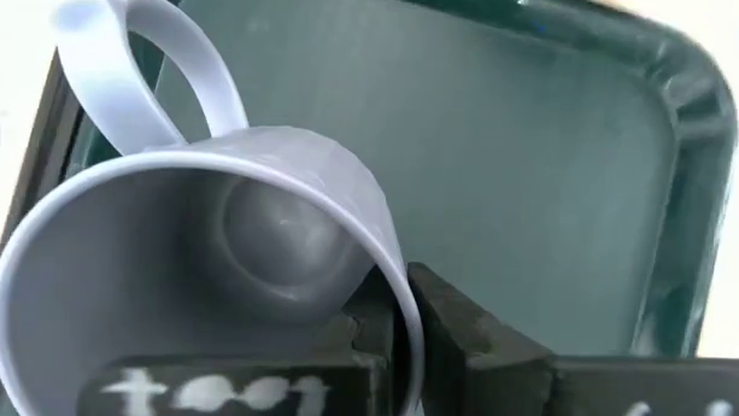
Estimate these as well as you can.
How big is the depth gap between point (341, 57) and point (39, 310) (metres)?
roughly 0.145 metres
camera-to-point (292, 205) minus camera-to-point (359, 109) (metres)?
roughly -0.088 metres
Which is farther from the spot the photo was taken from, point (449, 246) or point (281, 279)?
point (449, 246)
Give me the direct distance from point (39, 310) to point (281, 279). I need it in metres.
roughly 0.076 metres
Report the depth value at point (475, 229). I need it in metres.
roughly 0.233 metres
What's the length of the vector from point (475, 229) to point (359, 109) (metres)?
roughly 0.099 metres
